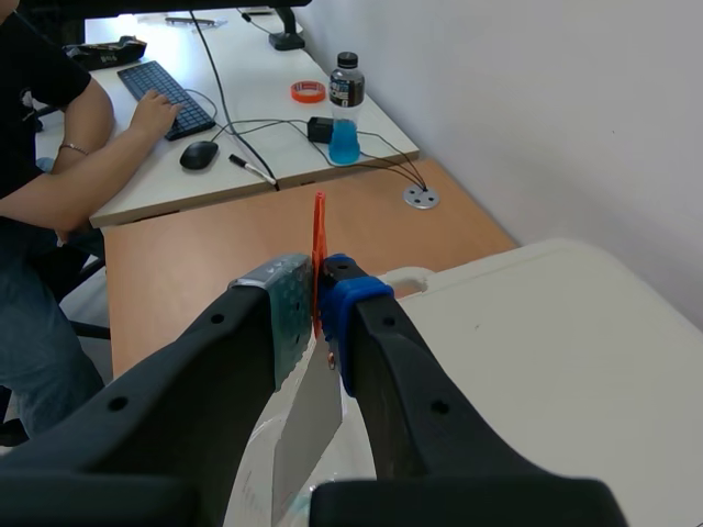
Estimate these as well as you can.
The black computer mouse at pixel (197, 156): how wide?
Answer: About 2.7 inches.
